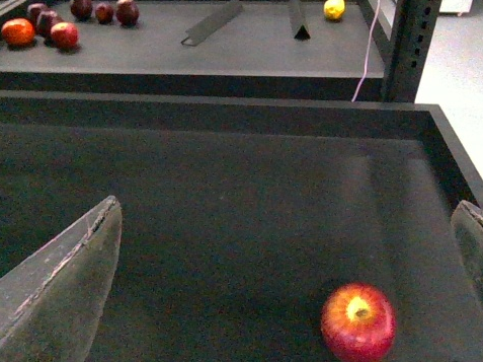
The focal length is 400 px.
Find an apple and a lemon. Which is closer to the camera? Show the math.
Apple: pixel (357, 315), depth ≈ 42.2 cm
Lemon: pixel (335, 6), depth ≈ 132.2 cm
Depths: 42.2 < 132.2
Closer: apple
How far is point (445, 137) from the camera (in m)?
0.693
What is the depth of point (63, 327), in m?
0.074
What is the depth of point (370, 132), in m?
0.792
